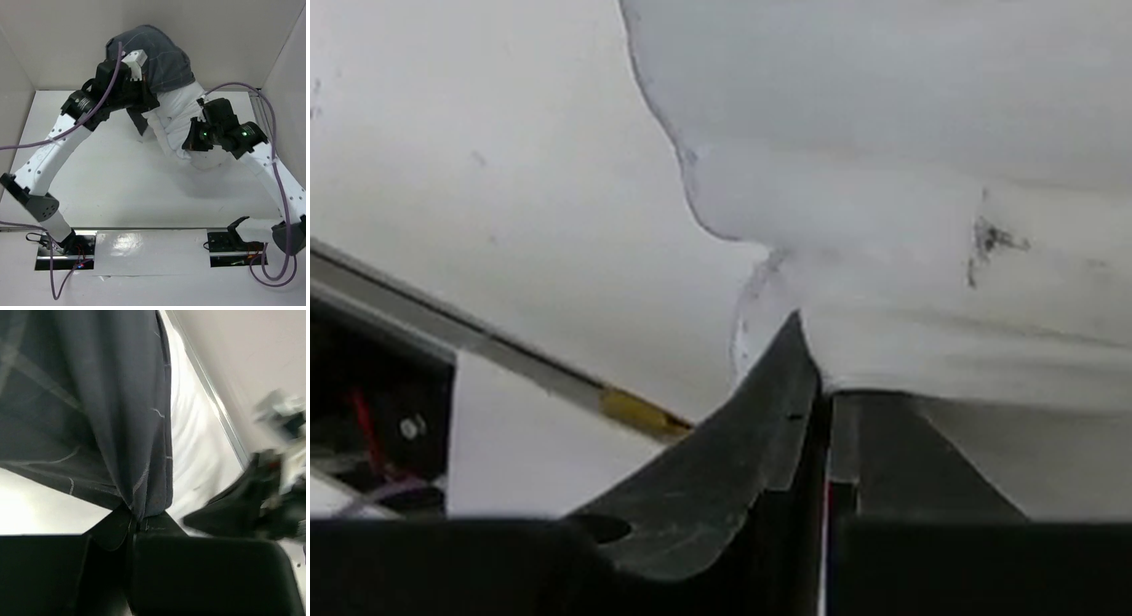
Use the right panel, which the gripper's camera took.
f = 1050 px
Tell me how far into the scene the spot at pixel (x=711, y=404) sits, measured from the camera. [inches]

19.5 in.

Which is closer to the camera if you compare the spot at pixel (x=933, y=483) and the spot at pixel (x=482, y=342)?

The spot at pixel (x=933, y=483).

how far away is the spot at pixel (x=375, y=294) from the camera in this shot
[inches]

23.8 in.

From where this photo was taken, how far away is the spot at pixel (x=500, y=168), in inches?

20.7 in.

How far is it from the spot at pixel (x=324, y=206) over to the spot at pixel (x=482, y=342), in inches?

4.9 in.

For the log: distance between the spot at pixel (x=500, y=168) and the spot at pixel (x=711, y=404), in inches?

6.1 in.

Depth reading at the spot at pixel (x=541, y=374), in inches?

21.7 in.

Depth of the spot at pixel (x=324, y=206) from the viewer, in inches?

23.9 in.

